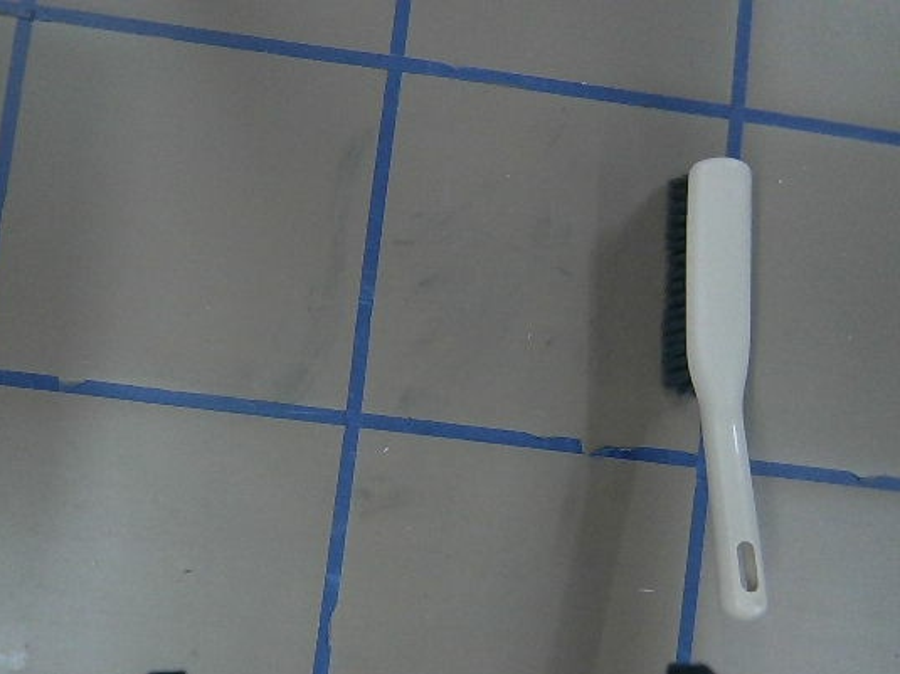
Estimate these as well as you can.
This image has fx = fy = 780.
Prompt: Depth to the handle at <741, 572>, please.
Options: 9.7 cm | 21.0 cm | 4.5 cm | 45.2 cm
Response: 45.2 cm

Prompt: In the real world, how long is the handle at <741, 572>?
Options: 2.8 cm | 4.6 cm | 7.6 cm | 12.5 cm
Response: 12.5 cm

